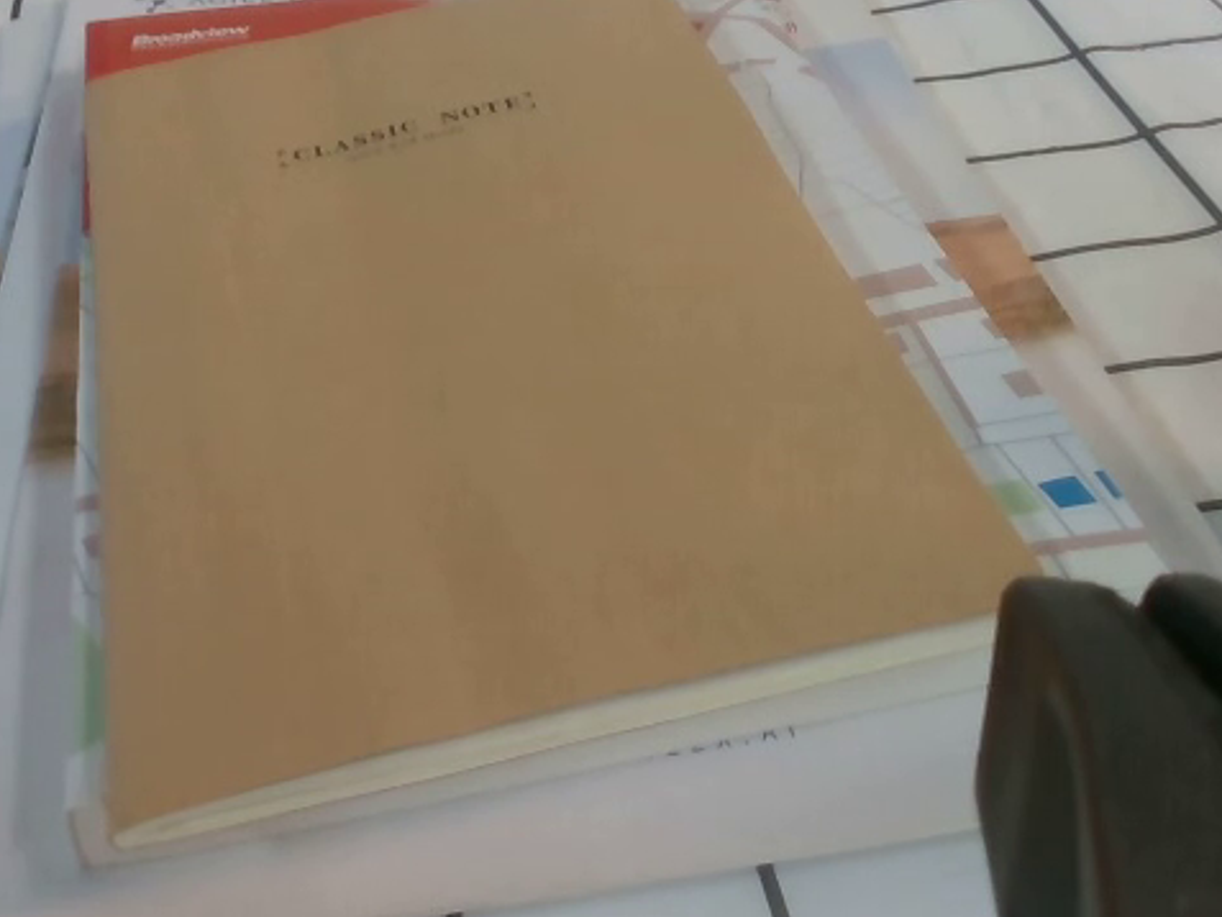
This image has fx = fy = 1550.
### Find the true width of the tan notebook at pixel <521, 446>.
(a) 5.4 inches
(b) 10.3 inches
(a)

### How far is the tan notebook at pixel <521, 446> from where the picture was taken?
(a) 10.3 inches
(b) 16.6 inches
(a)

